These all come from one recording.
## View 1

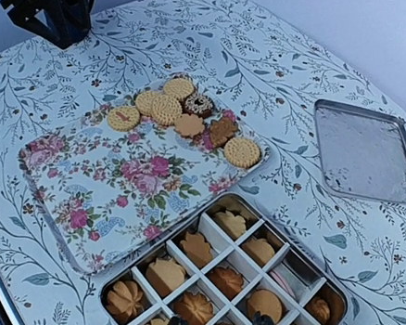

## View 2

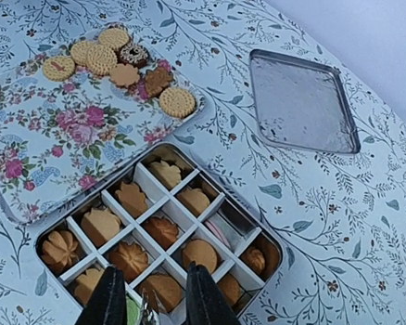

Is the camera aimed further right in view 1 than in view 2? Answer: no
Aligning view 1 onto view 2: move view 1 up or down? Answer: up
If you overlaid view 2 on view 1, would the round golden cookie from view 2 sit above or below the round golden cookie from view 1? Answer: above
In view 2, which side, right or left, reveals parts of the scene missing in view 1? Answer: right
